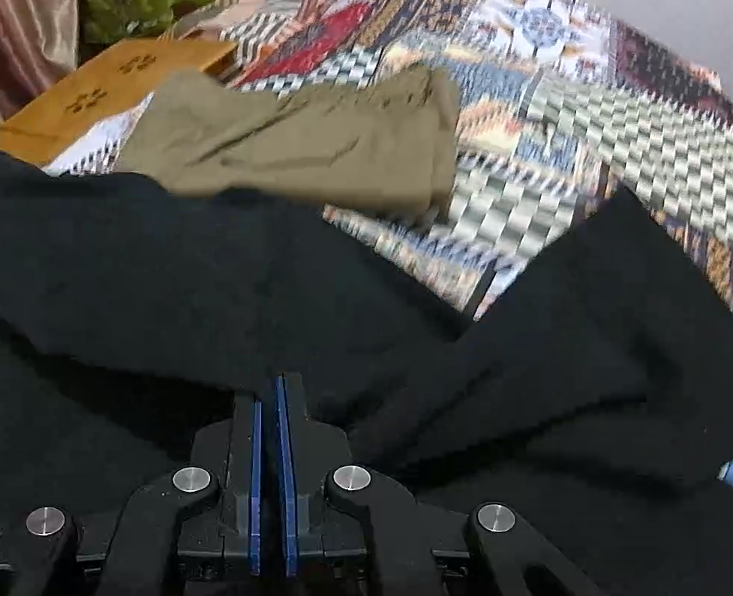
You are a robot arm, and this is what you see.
hey which is further back, the patchwork bedcover at (613, 94) or the surface at (402, 425)
Tell me briefly.
I think the patchwork bedcover at (613, 94).
hey which is further back, the surface at (350, 503) or the surface at (313, 186)
Tell me briefly.
I think the surface at (313, 186).
hey which is further back, the surface at (72, 34) or the surface at (56, 535)
Tell me briefly.
I think the surface at (72, 34).
Quick one: depth of the surface at (155, 1)? Tell me briefly.
The depth is 1.169 m.
At what distance from the camera does the surface at (73, 27) appear? Tell me briefly.
Depth: 1.222 m.
How far is it from the surface at (402, 425) over to the patchwork bedcover at (613, 94)? Tell me briefly.
roughly 0.471 m
